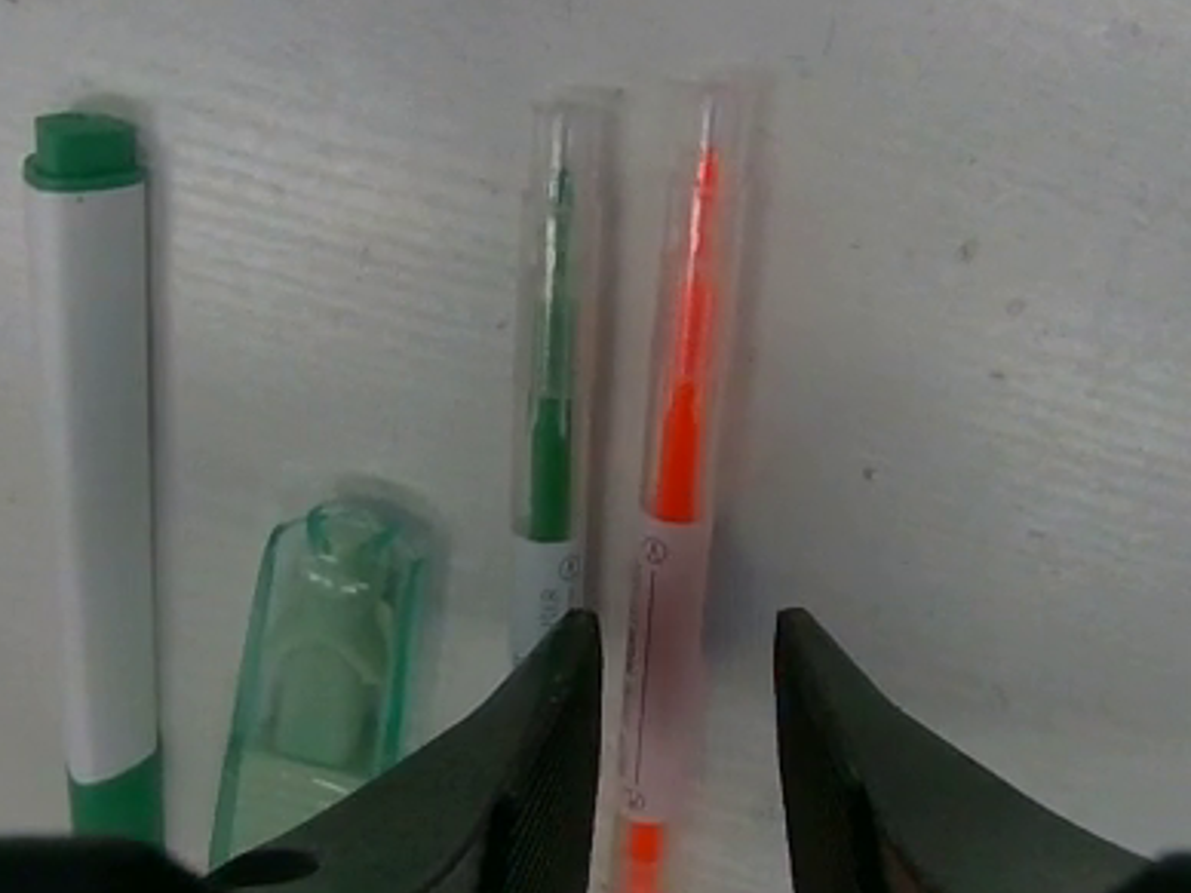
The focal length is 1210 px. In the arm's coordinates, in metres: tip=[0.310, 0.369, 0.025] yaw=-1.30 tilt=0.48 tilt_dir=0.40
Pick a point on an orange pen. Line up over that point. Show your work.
Orange pen: pixel (664, 691)
Spot straight below the gripper: (693, 581)
Offset right in the picture ~ -0.004 m
Offset up in the picture ~ -0.018 m
Picture right, in the arm's axes = (cos(yaw), sin(yaw)) = (cos(-1.30), sin(-1.30)) = (0.267, -0.964)
Picture up, in the arm's axes = (-sin(yaw), cos(yaw)) = (0.964, 0.267)
Move = offset right * picture right + offset up * picture up = -0.004 * (0.267, -0.964) + (-0.018) * (0.964, 0.267) = (-0.018, -0.001) m
Target = tip + move = (0.310, 0.369) + (-0.018, -0.001) = (0.292, 0.368) m
Length of the move = sqrt((-0.018)**2 + (-0.001)**2) = 0.018 m
Lined up to begin with (within 0.02 m)? 0.018 < 0.02, so yes
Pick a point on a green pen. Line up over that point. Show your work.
Green pen: pixel (575, 124)
Spot straight below the gripper: (693, 581)
Offset right in the picture ~ -0.013 m
Offset up in the picture ~ 0.057 m
Picture right, in the arm's axes = (cos(yaw), sin(yaw)) = (cos(-1.30), sin(-1.30)) = (0.267, -0.964)
Picture up, in the arm's axes = (-sin(yaw), cos(yaw)) = (0.964, 0.267)
Move = offset right * picture right + offset up * picture up = -0.013 * (0.267, -0.964) + 0.057 * (0.964, 0.267) = (0.051, 0.028) m
Target = tip + move = (0.310, 0.369) + (0.051, 0.028) = (0.361, 0.397) m
Length of the move = sqrt(0.051**2 + 0.028**2) = 0.058 m
Lined up to begin with (within 0.02 m)? 0.058 >= 0.02, so no
